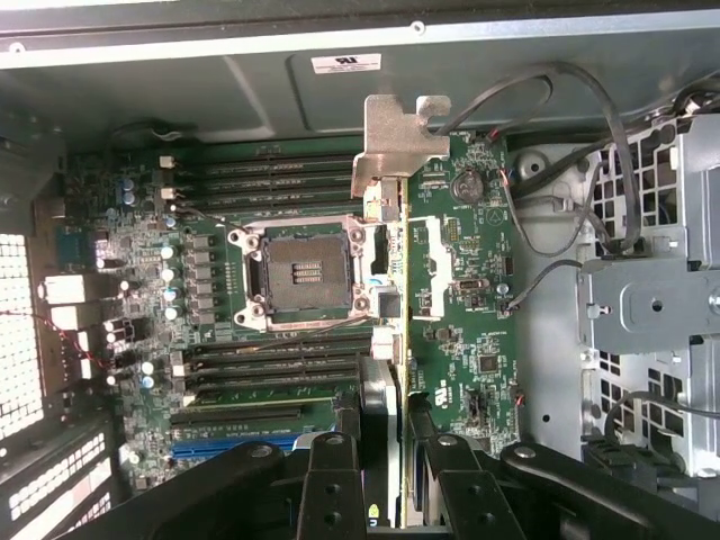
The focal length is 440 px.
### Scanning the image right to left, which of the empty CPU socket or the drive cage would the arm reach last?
The empty CPU socket

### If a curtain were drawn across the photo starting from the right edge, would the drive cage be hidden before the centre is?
Yes

